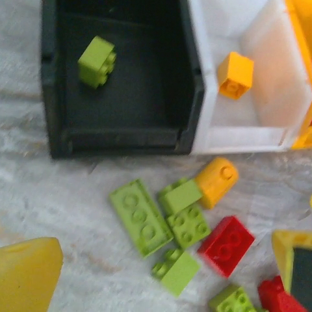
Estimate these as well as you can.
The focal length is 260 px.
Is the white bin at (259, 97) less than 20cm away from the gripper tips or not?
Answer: no
